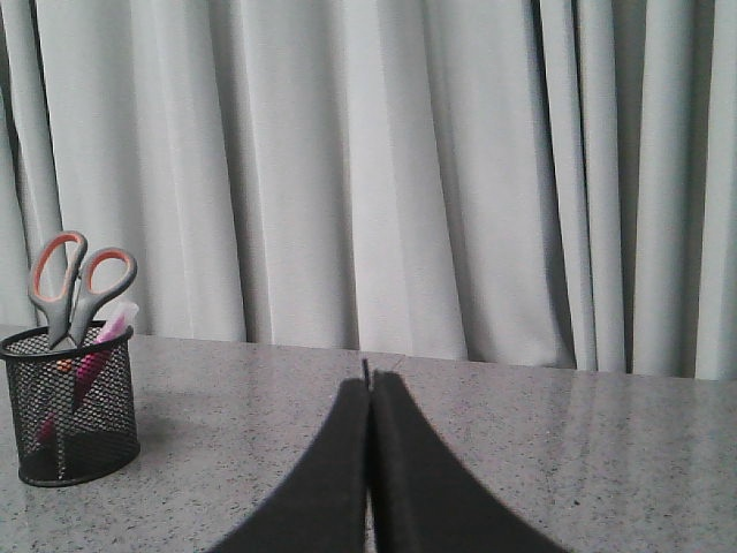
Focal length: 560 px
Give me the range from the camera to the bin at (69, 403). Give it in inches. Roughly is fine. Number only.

16

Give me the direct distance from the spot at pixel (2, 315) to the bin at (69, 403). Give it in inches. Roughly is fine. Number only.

22

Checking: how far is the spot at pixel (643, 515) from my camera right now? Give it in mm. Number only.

342

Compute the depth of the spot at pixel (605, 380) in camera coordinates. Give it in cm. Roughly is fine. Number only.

56

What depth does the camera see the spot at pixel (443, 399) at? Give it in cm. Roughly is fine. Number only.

53

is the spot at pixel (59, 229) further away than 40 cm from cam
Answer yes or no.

Yes

